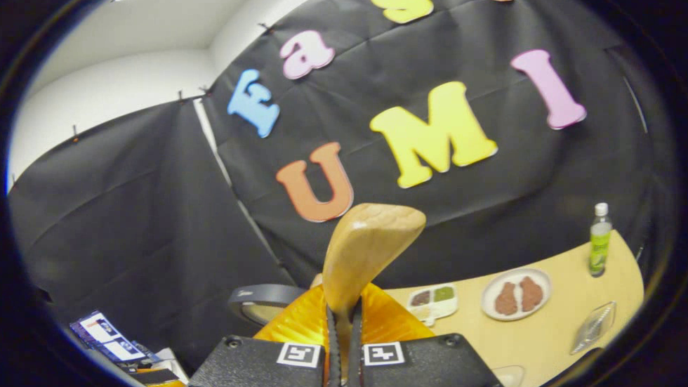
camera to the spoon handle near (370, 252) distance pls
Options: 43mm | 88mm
88mm
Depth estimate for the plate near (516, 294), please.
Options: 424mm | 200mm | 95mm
424mm
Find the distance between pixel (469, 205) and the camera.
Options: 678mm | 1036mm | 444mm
678mm
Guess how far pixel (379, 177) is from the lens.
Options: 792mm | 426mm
792mm
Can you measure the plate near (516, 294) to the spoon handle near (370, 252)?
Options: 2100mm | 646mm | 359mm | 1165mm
646mm
